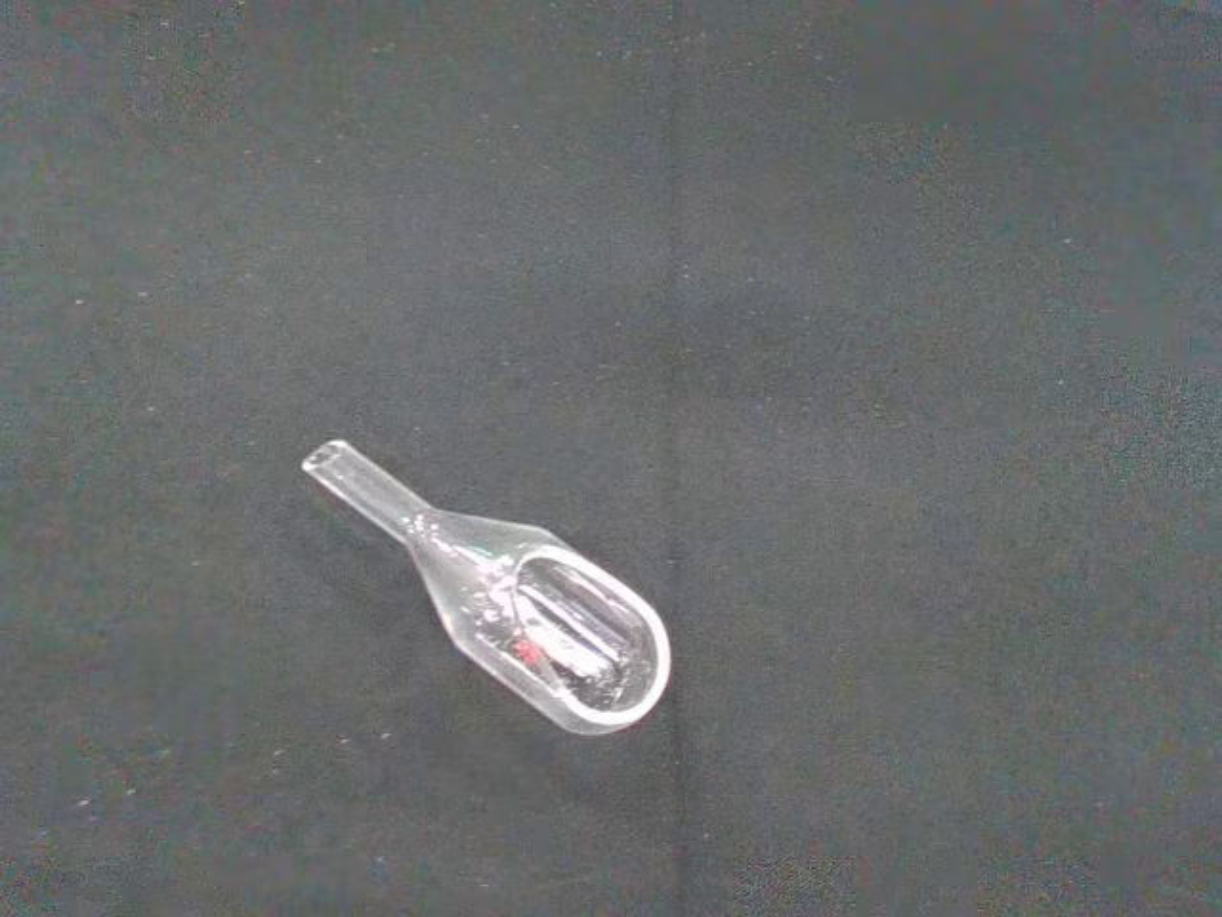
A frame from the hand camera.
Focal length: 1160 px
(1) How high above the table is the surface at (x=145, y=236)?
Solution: Its height is 0.0 centimeters.
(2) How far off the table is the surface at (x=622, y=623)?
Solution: It's 1.6 centimeters up.
